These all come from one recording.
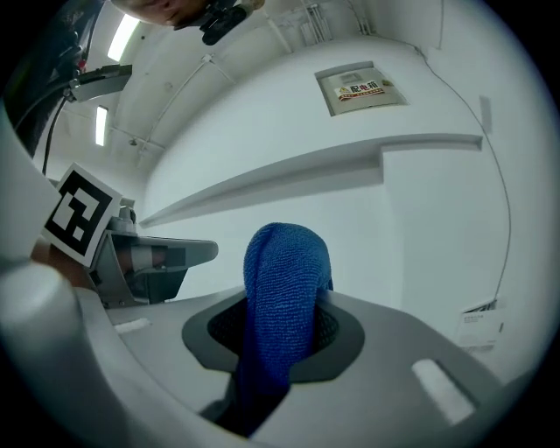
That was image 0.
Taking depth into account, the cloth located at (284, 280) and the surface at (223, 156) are 1073 millimetres apart.
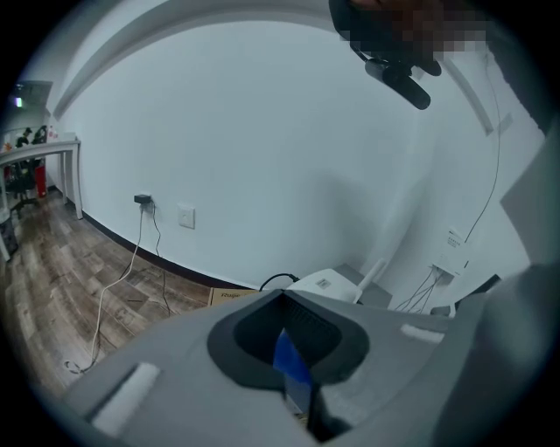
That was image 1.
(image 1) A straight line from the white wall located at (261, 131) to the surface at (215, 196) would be 283 millimetres long.
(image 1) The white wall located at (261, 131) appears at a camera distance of 380 millimetres.
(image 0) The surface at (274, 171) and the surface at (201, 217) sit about 896 millimetres from each other.
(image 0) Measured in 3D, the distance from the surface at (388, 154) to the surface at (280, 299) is 724 millimetres.
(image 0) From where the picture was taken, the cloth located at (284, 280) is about 75 millimetres away.
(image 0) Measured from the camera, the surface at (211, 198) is 1133 millimetres away.
